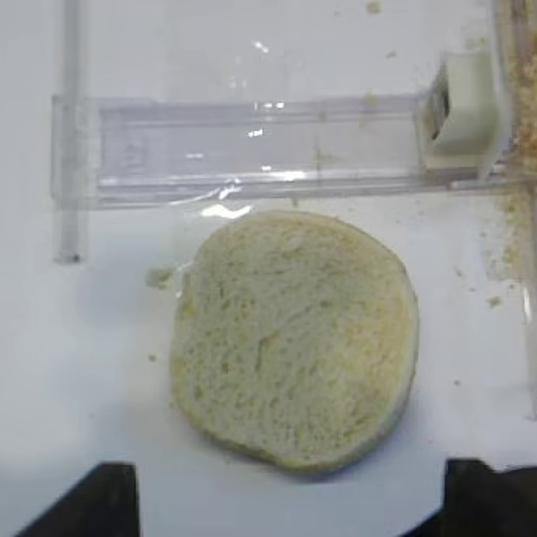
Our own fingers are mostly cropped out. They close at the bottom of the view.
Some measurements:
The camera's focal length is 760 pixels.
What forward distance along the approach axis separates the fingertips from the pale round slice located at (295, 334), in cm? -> 13.4 centimetres
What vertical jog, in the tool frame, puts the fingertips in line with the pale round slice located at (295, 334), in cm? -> down by 2.1 centimetres
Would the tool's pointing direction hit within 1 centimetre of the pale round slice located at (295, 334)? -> no
